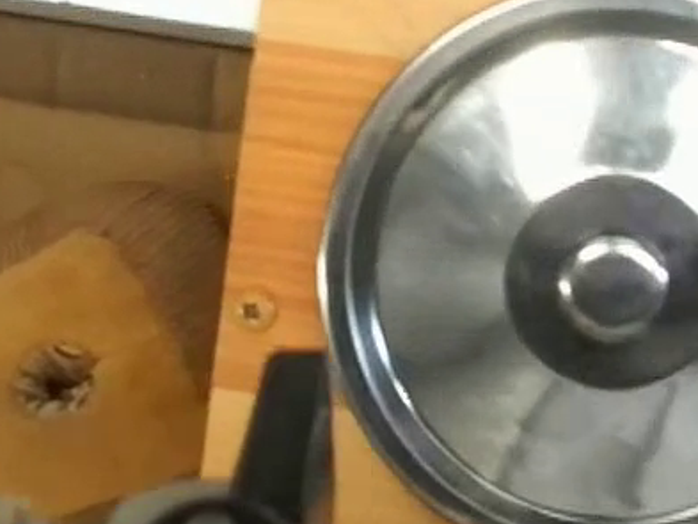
depth from camera for the spot at pixel <359, 137> Answer: Roughly 0.222 metres from the viewpoint.
How far is the spot at pixel <137, 169> from where the picture was taken? Answer: Approximately 0.326 metres.
The spot at pixel <235, 54> is how far from the camera? Answer: 0.316 metres or so.
